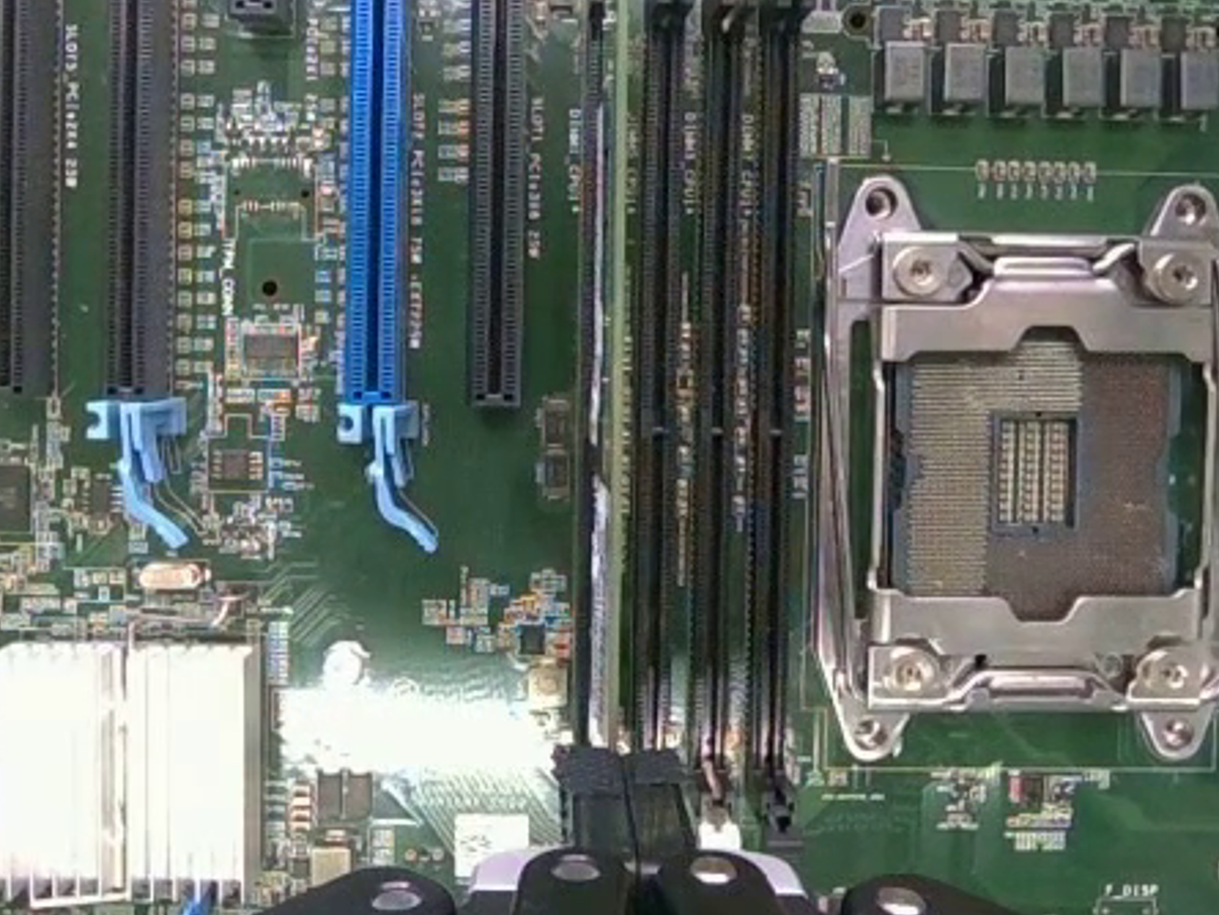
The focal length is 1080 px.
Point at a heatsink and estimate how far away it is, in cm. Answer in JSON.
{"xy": [121, 751], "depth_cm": 18.3}
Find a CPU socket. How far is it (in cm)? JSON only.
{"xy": [1042, 508], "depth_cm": 19.2}
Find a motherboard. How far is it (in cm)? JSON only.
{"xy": [425, 258], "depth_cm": 19.1}
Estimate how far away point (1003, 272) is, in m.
0.19
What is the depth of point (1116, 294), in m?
0.19
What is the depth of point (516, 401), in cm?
18.6
